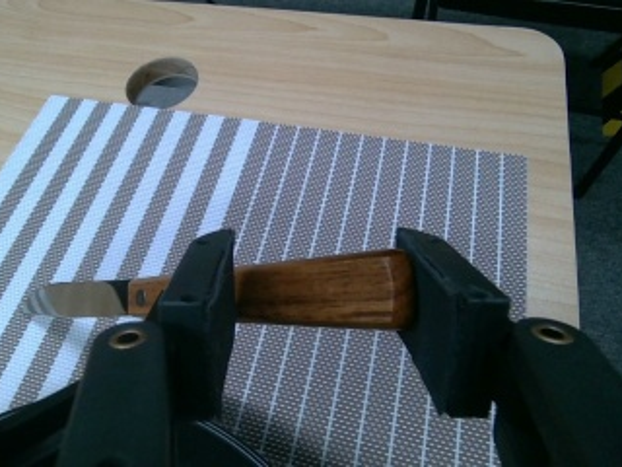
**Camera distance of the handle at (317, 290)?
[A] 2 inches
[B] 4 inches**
B

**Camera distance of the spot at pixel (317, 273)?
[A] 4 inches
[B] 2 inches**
A

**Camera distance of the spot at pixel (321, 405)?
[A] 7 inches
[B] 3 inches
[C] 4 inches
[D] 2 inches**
A

